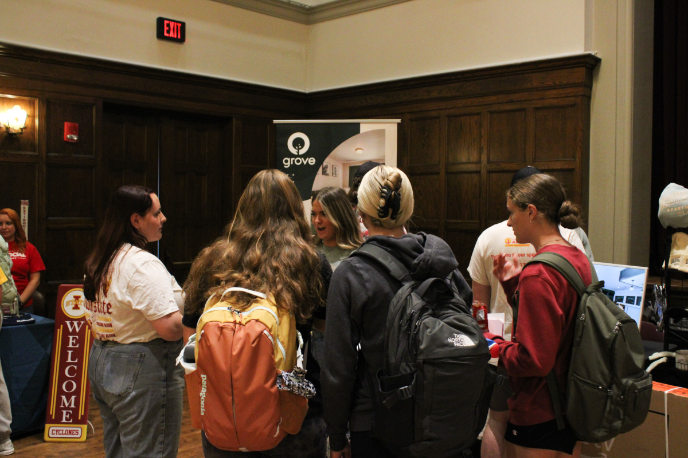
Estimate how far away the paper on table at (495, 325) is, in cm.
237.5
